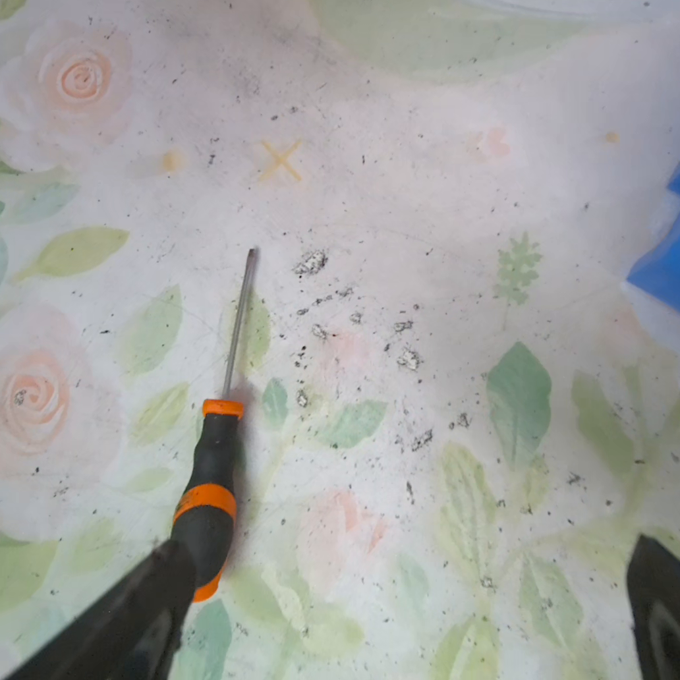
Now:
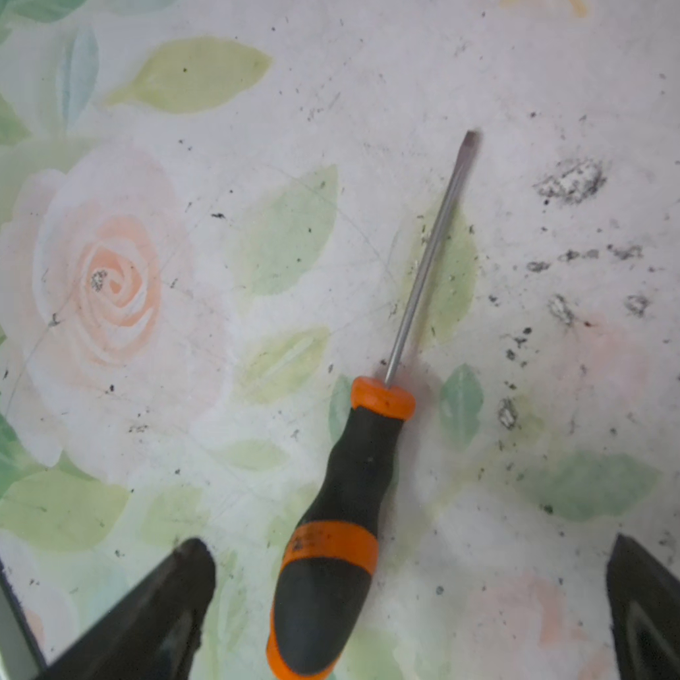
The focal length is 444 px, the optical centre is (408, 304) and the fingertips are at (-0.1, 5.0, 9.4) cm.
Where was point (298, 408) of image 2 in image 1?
[175, 438]
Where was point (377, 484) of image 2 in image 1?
[226, 458]
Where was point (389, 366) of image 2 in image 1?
[224, 387]
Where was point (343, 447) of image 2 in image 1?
[201, 442]
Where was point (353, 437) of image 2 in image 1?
[206, 434]
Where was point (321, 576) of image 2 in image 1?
[196, 516]
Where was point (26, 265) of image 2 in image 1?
out of view
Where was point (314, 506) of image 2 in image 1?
[188, 485]
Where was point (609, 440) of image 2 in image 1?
[358, 394]
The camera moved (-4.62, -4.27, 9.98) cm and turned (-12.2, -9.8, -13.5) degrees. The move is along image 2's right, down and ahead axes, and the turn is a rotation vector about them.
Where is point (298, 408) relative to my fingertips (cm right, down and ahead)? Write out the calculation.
Same point in image 1: (175, 438)
Lens distortion: small
Without the rotation = (175, 438) rotated by (12.2, 9.8, 13.5) degrees = (258, 291)
Disparity in y = 291 - 408 = -117 px
Pixels from centre = 291 - 304 = -13 px
Depth = (focal length * move down - pixels from centre * move ahead) / disparity = (444 * (-4.27) - (-13) * 9.98) / (-117) = (-1895.88 - (-129.74)) / (-117) = -1766.14 / (-117) = 15.1 cm
Right of the camera: about -3.7 cm
Down from the camera: about 3.3 cm
Offset = (right, down, depth) - fingertips = (-3.7, 3.3, 15.1) - (-0.1, 5.0, 9.4) = (-3.6, -1.7, 5.7) cm
Between the fingers? no
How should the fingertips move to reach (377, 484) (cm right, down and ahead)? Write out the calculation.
Same point in image 1: (226, 458)
Lens distortion: small
Without the rotation = (226, 458) rotated by (12.2, 9.8, 13.5) degrees = (297, 320)
Disparity in y = 320 - 484 = -164 px
Pixels from centre = 320 - 304 = 16 px
Depth = (focal length * move down - pixels from centre * move ahead) / disparity = (444 * (-4.27) - 16 * 9.98) / (-164) = (-1895.88 - 159.68) / (-164) = -2055.56 / (-164) = 12.5 cm
Right of the camera: about -0.9 cm
Down from the camera: about 4.7 cm
Offset = (right, down, depth) - fingertips = (-0.9, 4.7, 12.5) - (-0.1, 5.0, 9.4) = (-0.8, -0.3, 3.1) cm
Between the fingers? no
